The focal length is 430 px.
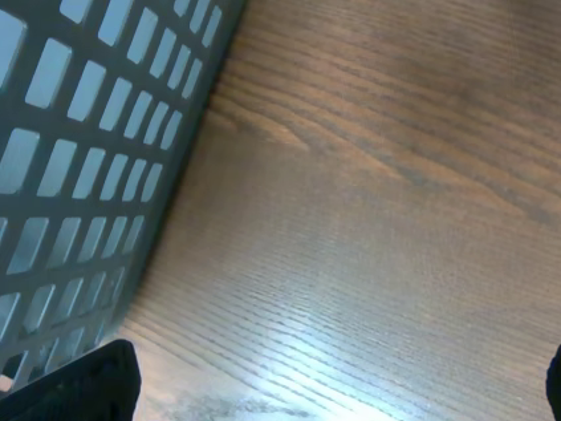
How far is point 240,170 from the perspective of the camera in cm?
33.9

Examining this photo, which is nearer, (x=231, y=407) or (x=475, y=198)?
(x=475, y=198)

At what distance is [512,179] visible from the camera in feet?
0.931

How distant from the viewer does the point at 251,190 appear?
33.6cm

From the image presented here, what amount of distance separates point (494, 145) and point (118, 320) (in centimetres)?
30.4

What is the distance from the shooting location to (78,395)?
0.277 feet

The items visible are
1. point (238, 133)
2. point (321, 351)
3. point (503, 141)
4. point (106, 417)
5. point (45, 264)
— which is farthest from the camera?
point (238, 133)

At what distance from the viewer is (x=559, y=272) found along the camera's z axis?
272 mm

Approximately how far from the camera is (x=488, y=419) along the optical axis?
280 mm

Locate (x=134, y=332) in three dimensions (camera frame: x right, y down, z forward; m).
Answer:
(-0.113, 0.096, 0.355)

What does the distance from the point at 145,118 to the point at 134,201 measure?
0.184 feet

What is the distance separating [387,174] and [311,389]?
0.550ft

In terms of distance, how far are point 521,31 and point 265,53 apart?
0.190m

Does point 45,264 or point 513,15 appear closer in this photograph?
point 45,264

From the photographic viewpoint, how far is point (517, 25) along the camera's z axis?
0.288 metres

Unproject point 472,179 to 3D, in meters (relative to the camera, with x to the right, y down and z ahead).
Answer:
(0.137, -0.022, 0.291)

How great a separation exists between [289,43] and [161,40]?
12.1 cm

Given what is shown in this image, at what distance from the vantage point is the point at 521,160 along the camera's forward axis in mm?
283

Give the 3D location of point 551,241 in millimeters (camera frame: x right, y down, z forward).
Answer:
(187, 21, 275)

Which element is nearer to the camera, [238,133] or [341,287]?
[341,287]

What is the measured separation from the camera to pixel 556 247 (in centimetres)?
27.4

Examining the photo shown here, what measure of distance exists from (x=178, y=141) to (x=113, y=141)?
0.078 metres

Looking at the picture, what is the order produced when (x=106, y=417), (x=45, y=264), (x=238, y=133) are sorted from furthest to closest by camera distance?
(x=238, y=133) → (x=45, y=264) → (x=106, y=417)
